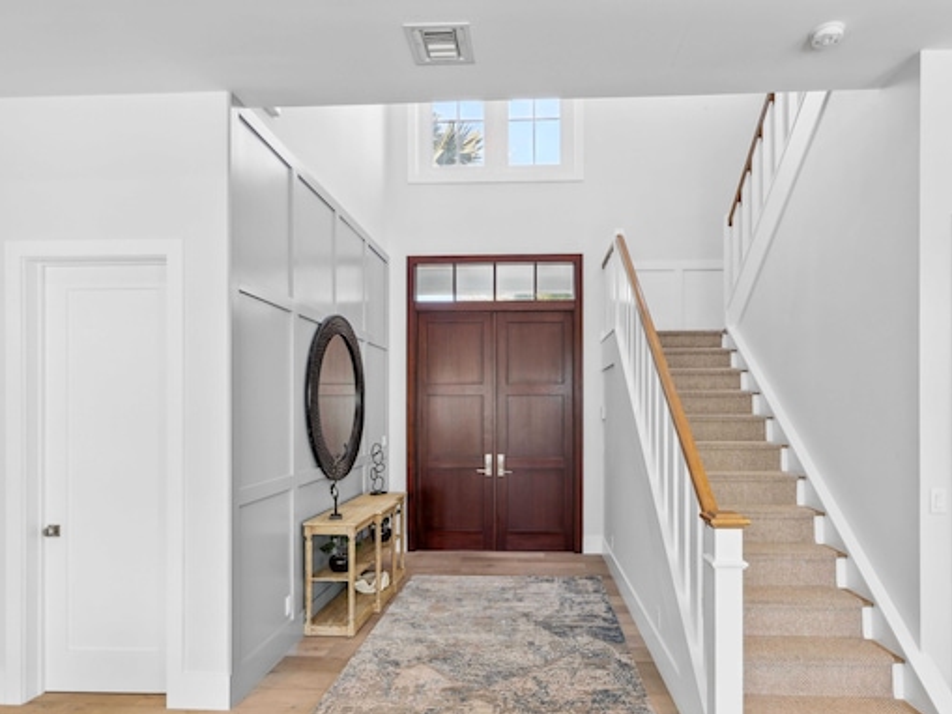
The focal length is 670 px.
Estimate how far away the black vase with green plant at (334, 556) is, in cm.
414.1
